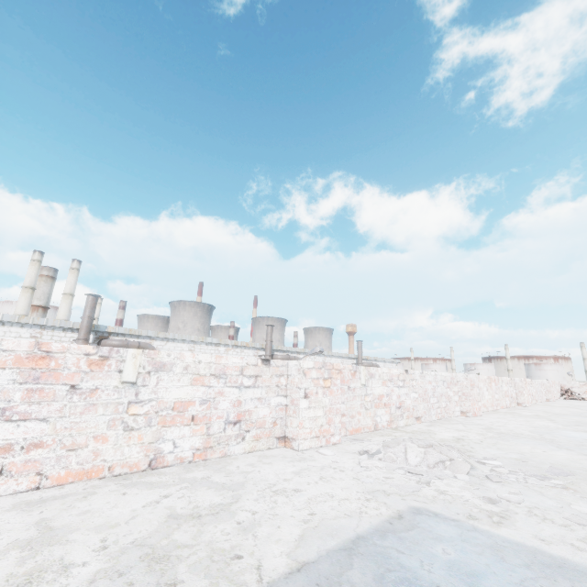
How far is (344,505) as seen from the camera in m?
1.57

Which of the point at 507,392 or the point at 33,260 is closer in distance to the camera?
the point at 507,392

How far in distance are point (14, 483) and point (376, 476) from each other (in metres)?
2.15

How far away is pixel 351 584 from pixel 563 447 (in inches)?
145

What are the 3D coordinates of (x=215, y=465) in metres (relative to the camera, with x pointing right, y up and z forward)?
(-0.57, -1.27, 2.16)

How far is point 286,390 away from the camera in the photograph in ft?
9.54

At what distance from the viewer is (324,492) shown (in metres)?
1.75

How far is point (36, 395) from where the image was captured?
1682 mm

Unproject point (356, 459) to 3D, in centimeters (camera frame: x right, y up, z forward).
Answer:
(52, -139, 245)

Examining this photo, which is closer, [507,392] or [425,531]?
[425,531]

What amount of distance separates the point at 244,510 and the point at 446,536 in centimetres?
94

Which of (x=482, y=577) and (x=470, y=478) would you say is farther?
(x=470, y=478)

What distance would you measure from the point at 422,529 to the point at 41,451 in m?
2.05

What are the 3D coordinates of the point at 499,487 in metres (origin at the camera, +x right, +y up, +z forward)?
(1.36, -1.28, 1.94)

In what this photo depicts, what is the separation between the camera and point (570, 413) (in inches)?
280

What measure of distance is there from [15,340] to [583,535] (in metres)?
3.06

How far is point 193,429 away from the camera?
2.24 m

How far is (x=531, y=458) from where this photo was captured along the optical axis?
272cm

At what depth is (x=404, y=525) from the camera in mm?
1393

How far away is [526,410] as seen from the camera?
741cm

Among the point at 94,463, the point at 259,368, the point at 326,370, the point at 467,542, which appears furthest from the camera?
the point at 326,370

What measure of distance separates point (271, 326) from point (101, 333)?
12.6 metres

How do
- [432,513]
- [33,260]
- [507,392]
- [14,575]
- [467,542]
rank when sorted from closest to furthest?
1. [14,575]
2. [467,542]
3. [432,513]
4. [507,392]
5. [33,260]
